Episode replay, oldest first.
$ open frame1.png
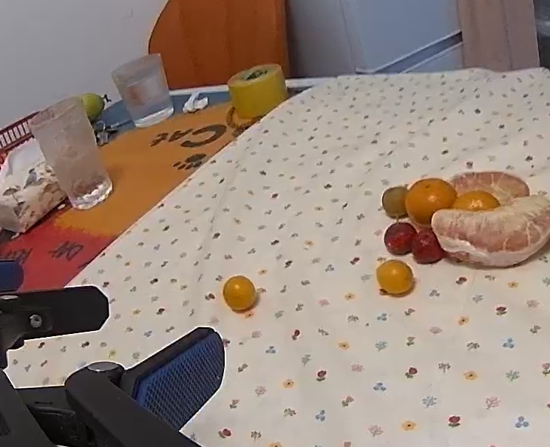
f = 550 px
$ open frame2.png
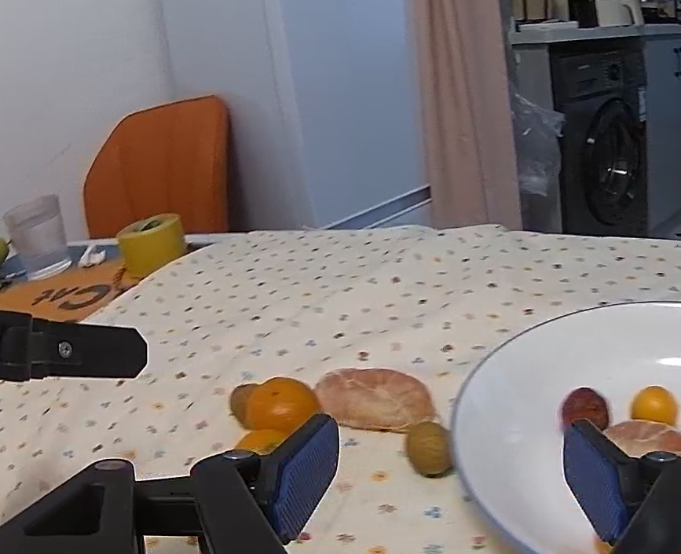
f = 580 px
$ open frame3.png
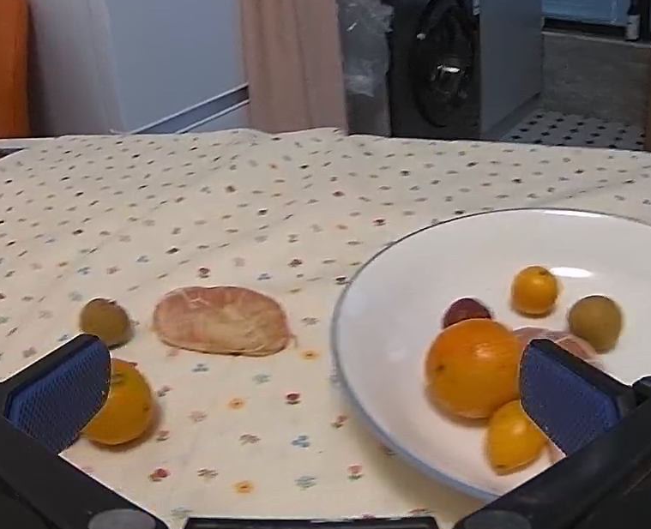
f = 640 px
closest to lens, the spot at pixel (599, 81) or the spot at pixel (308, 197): The spot at pixel (308, 197)
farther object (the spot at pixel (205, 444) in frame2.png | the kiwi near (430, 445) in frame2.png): The spot at pixel (205, 444) in frame2.png
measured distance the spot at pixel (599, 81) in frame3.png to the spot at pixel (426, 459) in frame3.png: 267.3 cm
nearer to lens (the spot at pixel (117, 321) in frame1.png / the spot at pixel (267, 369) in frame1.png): The spot at pixel (267, 369) in frame1.png
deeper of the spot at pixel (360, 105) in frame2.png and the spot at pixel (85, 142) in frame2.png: The spot at pixel (85, 142) in frame2.png
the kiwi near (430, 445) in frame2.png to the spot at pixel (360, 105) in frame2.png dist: 99.2 cm
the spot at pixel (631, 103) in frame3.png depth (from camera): 241.9 cm
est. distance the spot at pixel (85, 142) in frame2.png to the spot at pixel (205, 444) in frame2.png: 123.5 cm
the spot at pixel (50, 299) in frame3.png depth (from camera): 36.4 cm
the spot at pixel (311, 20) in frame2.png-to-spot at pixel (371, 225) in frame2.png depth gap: 19.6 cm
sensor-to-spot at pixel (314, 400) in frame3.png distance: 28.9 cm
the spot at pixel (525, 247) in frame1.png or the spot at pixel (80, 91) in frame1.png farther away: The spot at pixel (80, 91) in frame1.png
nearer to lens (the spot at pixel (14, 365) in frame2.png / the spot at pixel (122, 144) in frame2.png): The spot at pixel (14, 365) in frame2.png
